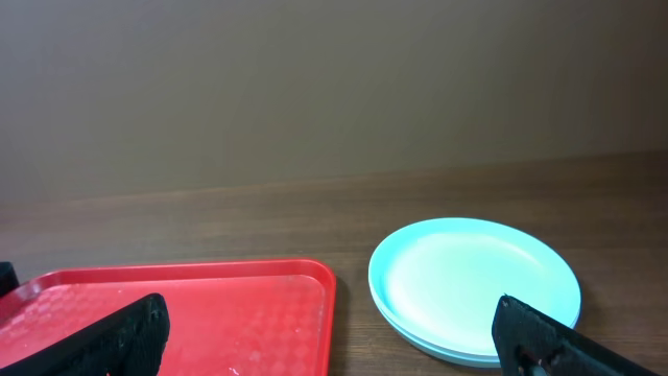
Guess how far the point at column 353, row 284 is from the lens. Report lengths in centimetres. Number only.

36.6

Which one is closer to the lens, the point at column 500, row 226 or the point at column 621, row 76, in this image?

point at column 500, row 226

How distant is the point at column 109, row 237 from the point at column 527, row 130 in centimetres? Number only.

69.7

Distance of the point at column 98, row 251 from the lens in centimetres? Number only.

49.7

